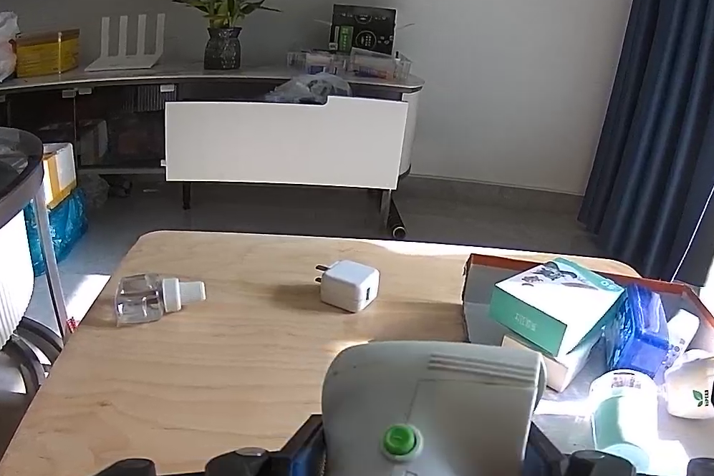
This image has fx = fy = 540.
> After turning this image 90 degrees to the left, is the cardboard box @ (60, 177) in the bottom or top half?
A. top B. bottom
B
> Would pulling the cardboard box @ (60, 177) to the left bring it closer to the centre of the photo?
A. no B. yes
A
